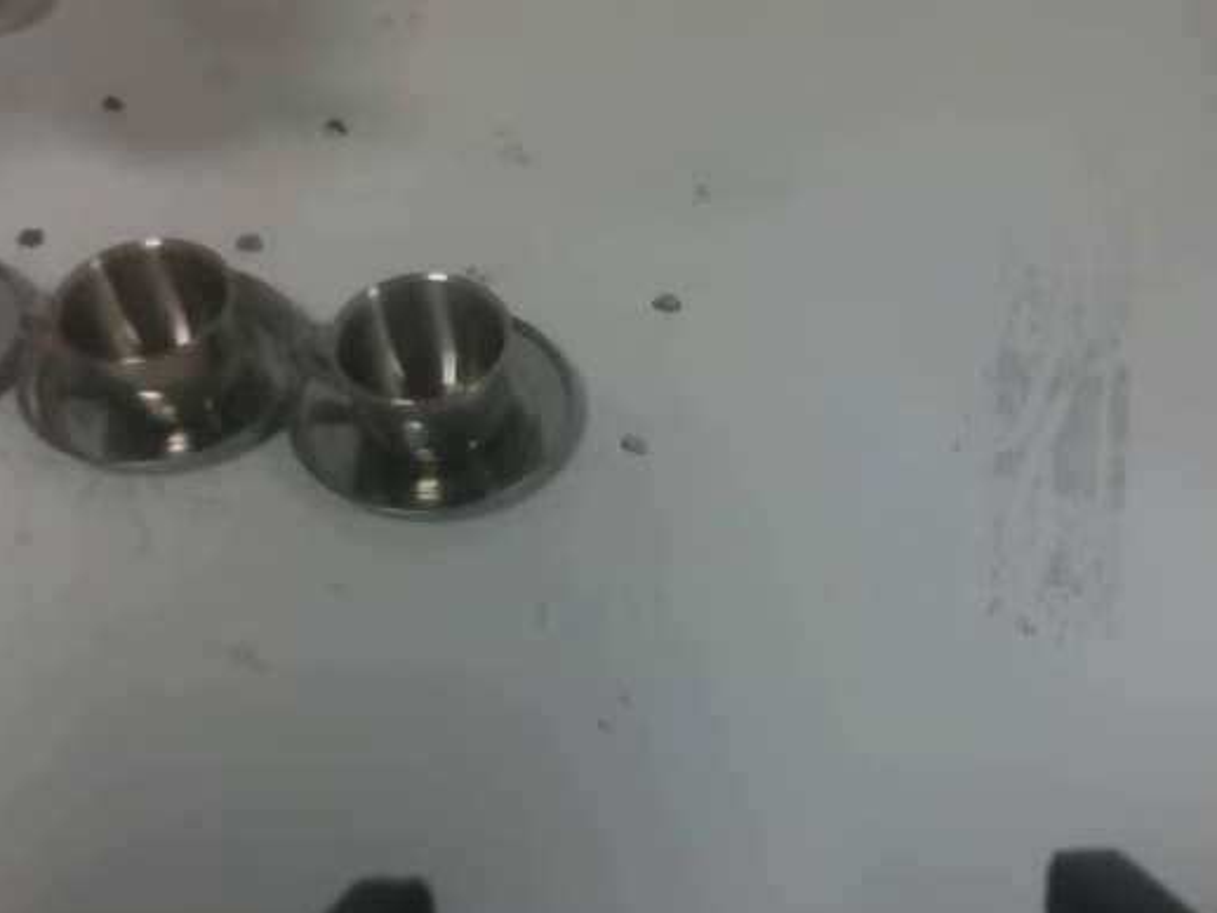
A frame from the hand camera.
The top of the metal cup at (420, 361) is 42 mm above the tabletop.
